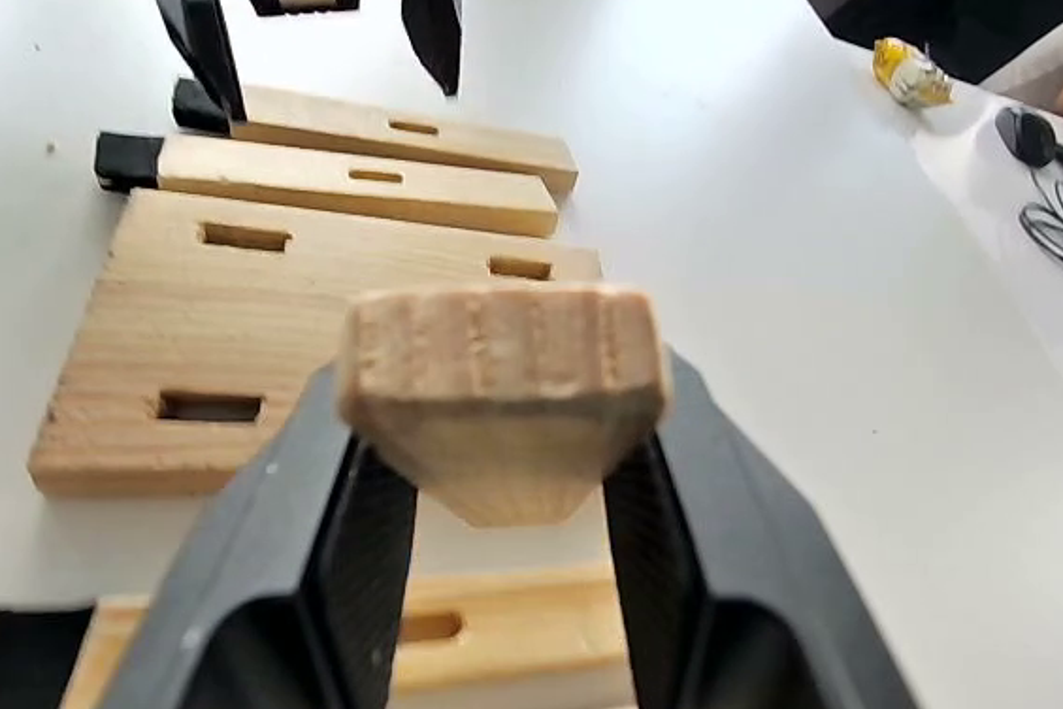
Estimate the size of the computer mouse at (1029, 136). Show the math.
Physical size: about 8.5 cm
Opposite edges: (1002, 109), (1053, 160)
Size in the image = sqrt((1053 - 1002)^2 + (160 - 109)^2) = 72 px
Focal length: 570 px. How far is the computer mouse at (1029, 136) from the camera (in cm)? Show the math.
Depth = focal length * physical size / size in the image = 570 * 8.5 / 72 = 67.3 cm
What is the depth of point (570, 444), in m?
0.071
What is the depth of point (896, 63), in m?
0.661
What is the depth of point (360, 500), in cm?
6.7
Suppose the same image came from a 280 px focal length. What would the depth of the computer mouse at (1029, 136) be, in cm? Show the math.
Depth = focal length * physical size / size in the image = 280 * 8.5 / 72 = 33.1 cm
